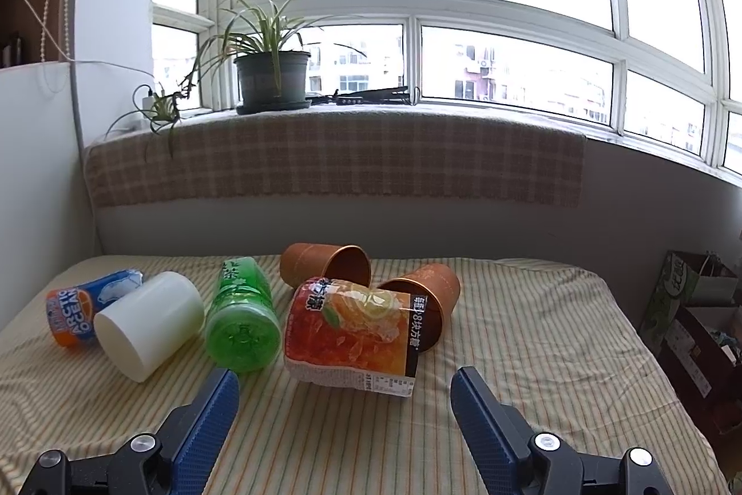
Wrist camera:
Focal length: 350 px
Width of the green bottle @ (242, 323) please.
Approx. 5.5cm.
